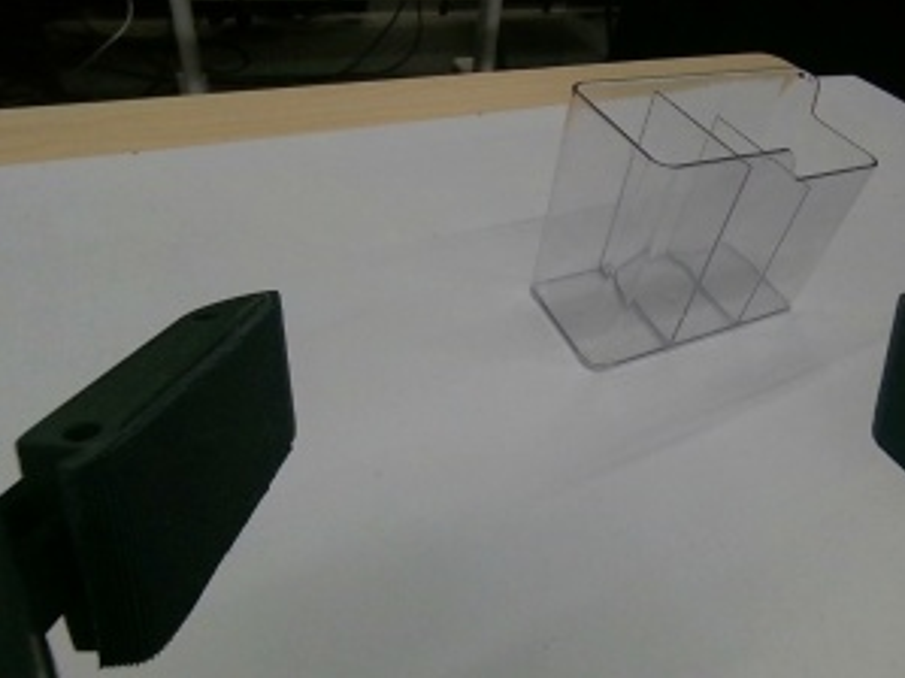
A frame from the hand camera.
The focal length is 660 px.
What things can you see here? A clear divided container, a white tabletop with a wooden strip along its far side, dark gripper fingers, and some cables in the background.
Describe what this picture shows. A clear plastic container with dividers stands on a white tabletop, with dark gripper fingers at the left and right edges of the view.
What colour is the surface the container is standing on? The surface is white.
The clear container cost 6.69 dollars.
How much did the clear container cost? 6.69 dollars
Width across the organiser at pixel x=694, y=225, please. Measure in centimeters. 13.4
